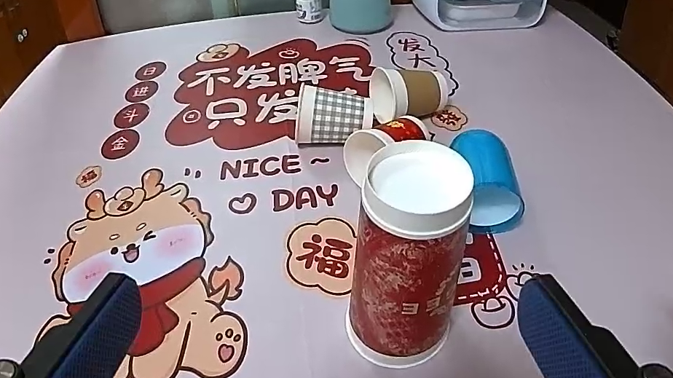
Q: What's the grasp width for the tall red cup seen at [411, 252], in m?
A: 0.065 m.
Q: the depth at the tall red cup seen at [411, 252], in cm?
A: 24.6 cm.
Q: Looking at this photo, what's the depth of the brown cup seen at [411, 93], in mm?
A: 544 mm.
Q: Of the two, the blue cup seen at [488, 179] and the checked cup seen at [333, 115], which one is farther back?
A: The checked cup.
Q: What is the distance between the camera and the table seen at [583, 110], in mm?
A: 593 mm.
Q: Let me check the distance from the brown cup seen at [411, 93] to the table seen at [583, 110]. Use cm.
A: 28.6 cm.
